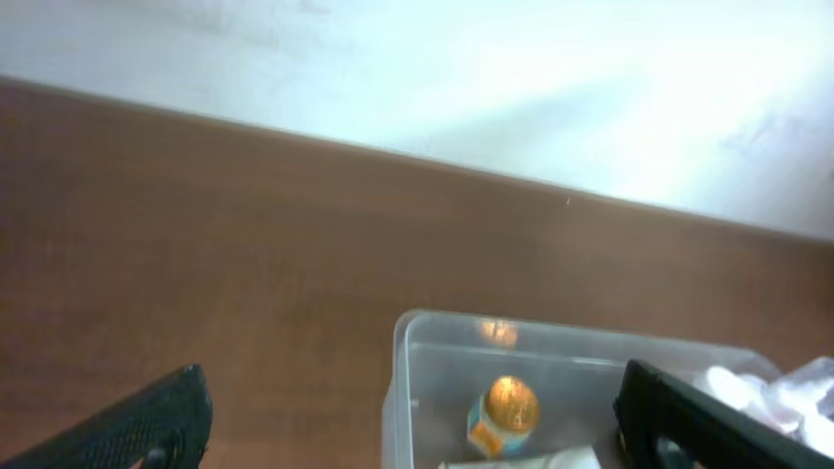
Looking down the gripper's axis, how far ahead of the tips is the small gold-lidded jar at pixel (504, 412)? 14.3 cm
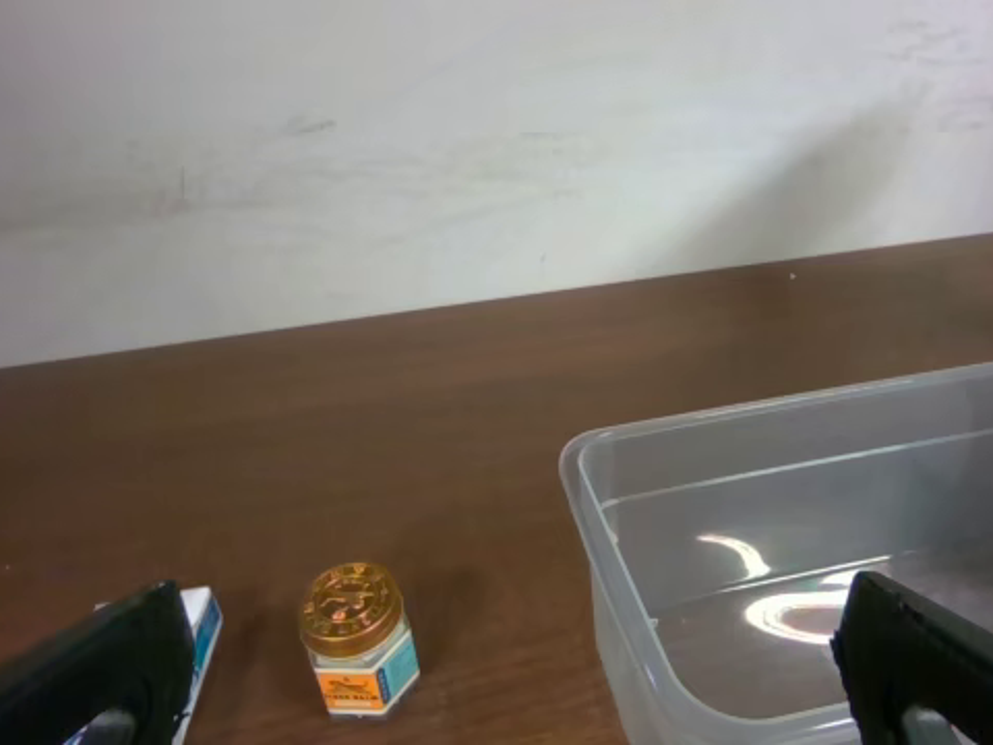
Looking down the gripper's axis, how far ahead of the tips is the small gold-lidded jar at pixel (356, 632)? 10.8 cm
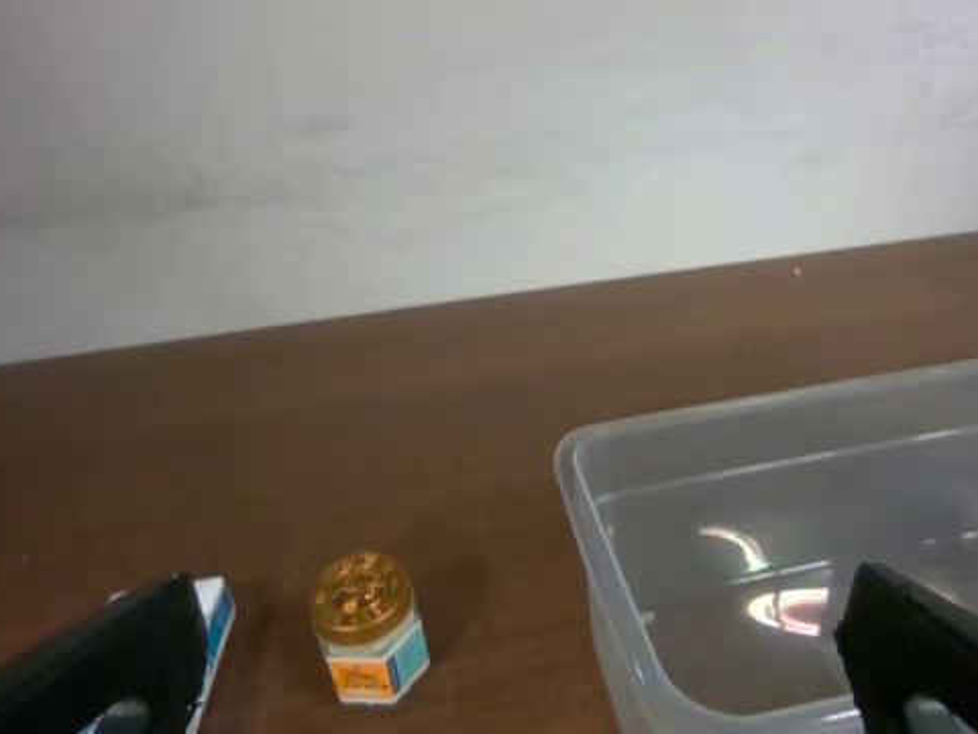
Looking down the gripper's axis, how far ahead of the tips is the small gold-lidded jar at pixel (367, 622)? 10.9 cm
